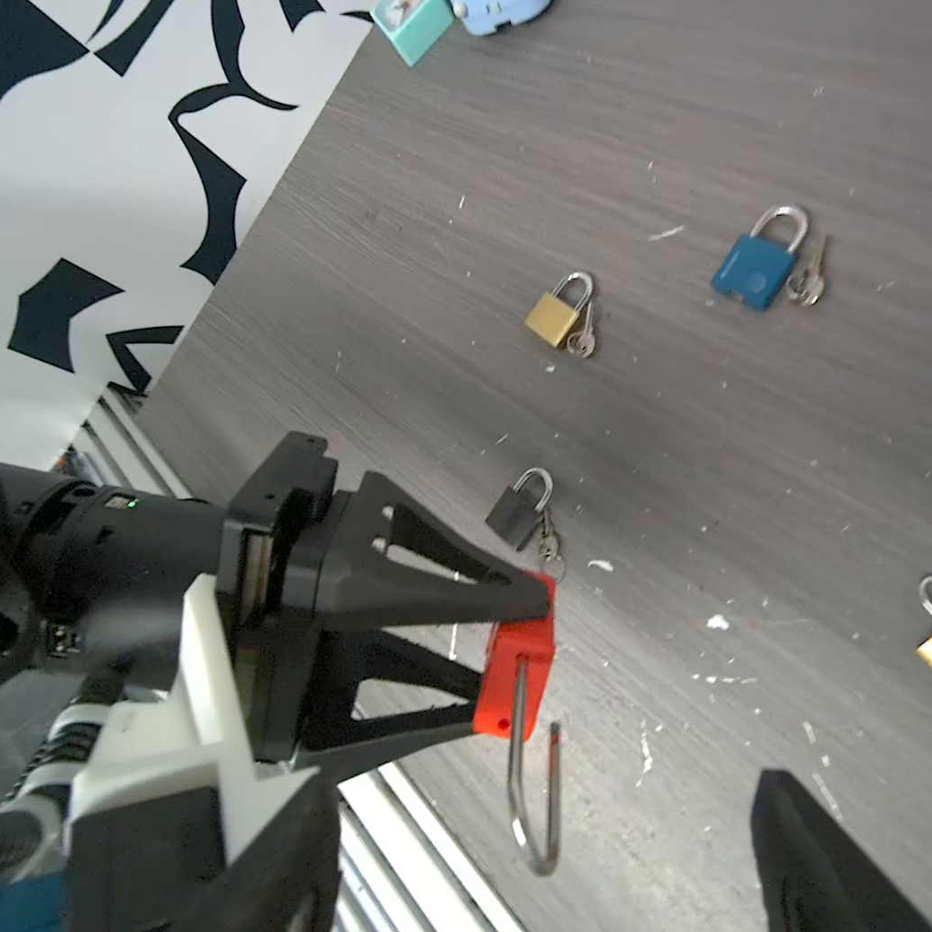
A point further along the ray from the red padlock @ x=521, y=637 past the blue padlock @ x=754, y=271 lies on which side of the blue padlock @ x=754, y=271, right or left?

Right.

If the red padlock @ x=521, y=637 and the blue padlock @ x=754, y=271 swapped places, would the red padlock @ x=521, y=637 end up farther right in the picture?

Yes.

